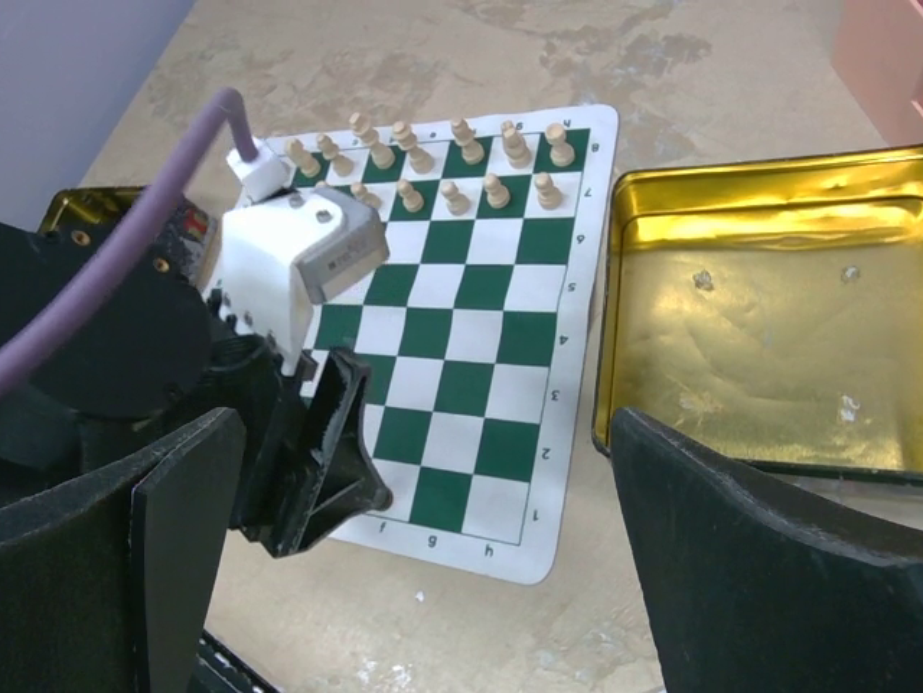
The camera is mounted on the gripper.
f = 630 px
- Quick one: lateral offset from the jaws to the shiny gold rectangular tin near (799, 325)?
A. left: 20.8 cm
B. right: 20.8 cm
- B
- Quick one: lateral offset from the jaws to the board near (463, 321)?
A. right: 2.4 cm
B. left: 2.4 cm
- A
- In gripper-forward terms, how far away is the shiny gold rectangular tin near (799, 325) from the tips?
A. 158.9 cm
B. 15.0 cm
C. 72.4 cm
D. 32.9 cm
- B
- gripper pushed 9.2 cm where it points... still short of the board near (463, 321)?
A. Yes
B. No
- A
